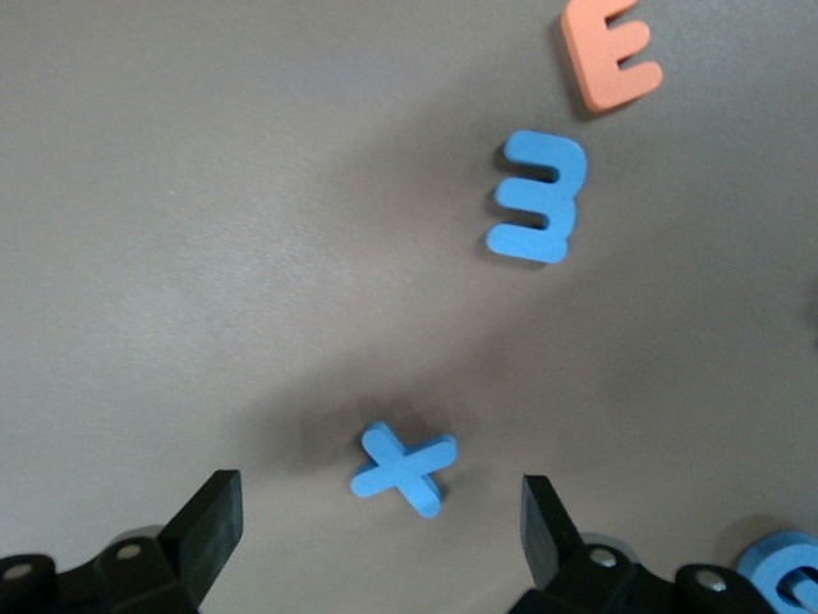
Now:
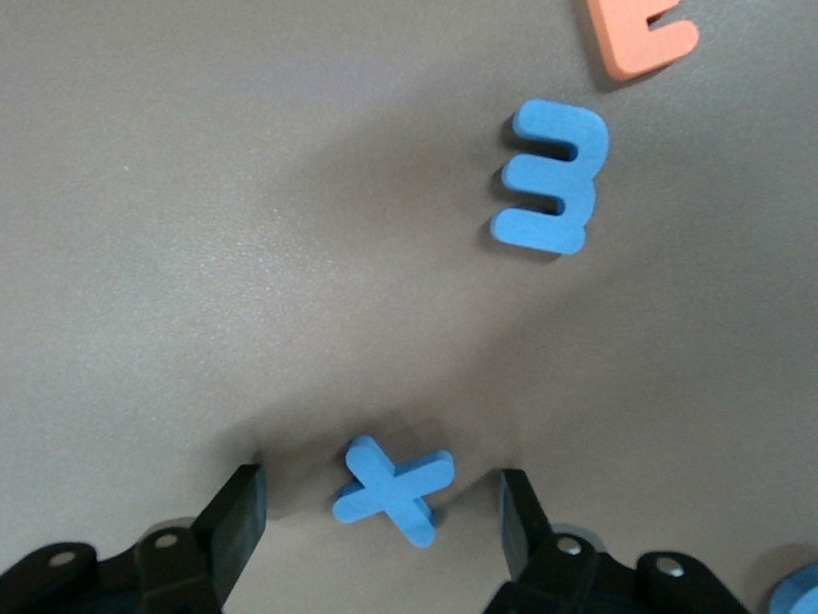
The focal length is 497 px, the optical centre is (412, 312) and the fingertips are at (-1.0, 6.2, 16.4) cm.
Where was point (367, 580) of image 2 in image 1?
[381, 547]
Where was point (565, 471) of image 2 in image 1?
[554, 451]
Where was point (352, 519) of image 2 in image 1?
[367, 494]
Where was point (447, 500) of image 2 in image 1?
[451, 477]
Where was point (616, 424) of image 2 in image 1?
[599, 409]
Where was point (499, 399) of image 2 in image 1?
[495, 389]
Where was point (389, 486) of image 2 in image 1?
[400, 465]
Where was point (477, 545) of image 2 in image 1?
[477, 516]
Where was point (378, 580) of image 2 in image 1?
[391, 547]
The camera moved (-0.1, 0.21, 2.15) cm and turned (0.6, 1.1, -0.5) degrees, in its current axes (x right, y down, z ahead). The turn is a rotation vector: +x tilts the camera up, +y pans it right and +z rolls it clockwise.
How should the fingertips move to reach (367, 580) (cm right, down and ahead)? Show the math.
In image 1: (381, 547)
Lens distortion: small
Corrected for the turn = (381, 547) rotated by (-0.6, -1.1, 0.5) degrees = (369, 553)
Disparity in y = 553 − 580 = -27 px
Pixels from centre = 553 − 312 = 241 px
Depth = (focal length × move down − pixels from centre × move ahead) / disparity = (497 × 0.21 − 241 × 2.15) / (-27) = (104.37 − 518.15) / (-27) = -413.78 / (-27) = 15.3 cm
Right of the camera = (x − centre x) × depth / focal length = (367 − 412) × 15.3 / 497 = -1.4 cm
Down from the camera = (y − centre y) × depth / focal length = (580 − 312) × 15.3 / 497 = 8.3 cm
Offset = (right, down, depth) − fingertips = (-1.4, 8.3, 15.3) − (-1.0, 6.2, 16.4) = (-0.4, 2.1, -1.1) cm
Is that point where the fingertips would close? no
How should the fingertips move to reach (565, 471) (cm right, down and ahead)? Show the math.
In image 1: (554, 451)
Lens distortion: small
Corrected for the turn = (554, 451) rotated by (-0.6, -1.1, 0.5) degrees = (543, 457)
Disparity in x = 543 − 565 = -22 px
Pixels from centre = 543 − 412 = 131 px
Depth = (focal length × move right − pixels from centre × move ahead) / disparity = (497 × (-0.1) − 131 × 2.15) / (-22) = (-49.7 − 281.65) / (-22) = -331.35 / (-22) = 15.1 cm
Right of the camera = (x − centre x) × depth / focal length = (565 − 412) × 15.1 / 497 = 4.6 cm
Down from the camera = (y − centre y) × depth / focal length = (471 − 312) × 15.1 / 497 = 4.8 cm
Offset = (right, down, depth) − fingertips = (4.6, 4.8, 15.1) − (-1.0, 6.2, 16.4) = (5.6, -1.4, -1.3) cm
Is that point where the fingertips would close? no
